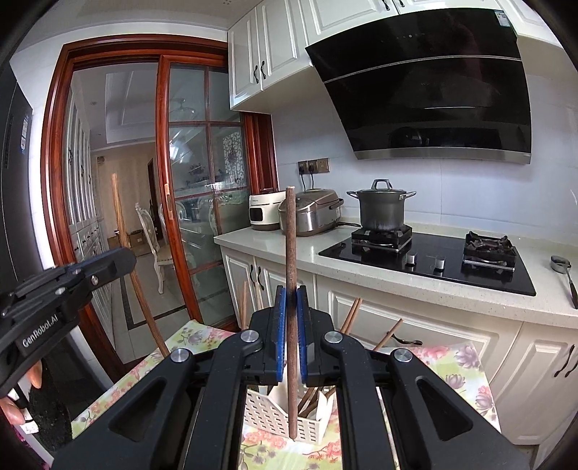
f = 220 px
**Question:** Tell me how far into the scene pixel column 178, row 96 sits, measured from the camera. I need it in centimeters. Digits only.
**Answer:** 114.7

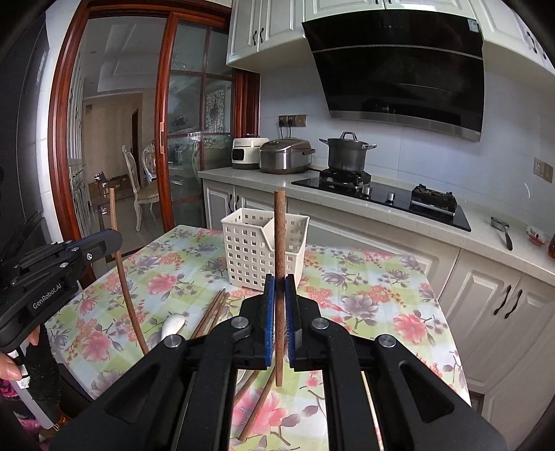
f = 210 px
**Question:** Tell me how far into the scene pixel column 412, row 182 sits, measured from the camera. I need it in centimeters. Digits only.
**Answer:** 104.3

